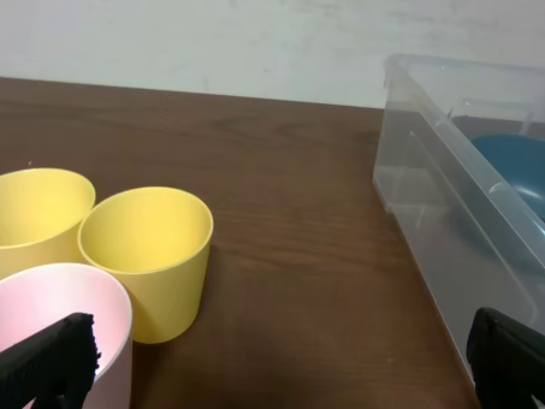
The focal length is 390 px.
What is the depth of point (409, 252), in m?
0.363
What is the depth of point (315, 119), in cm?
56.6
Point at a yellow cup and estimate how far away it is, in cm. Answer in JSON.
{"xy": [147, 229], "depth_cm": 27.4}
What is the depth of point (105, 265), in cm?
24.6
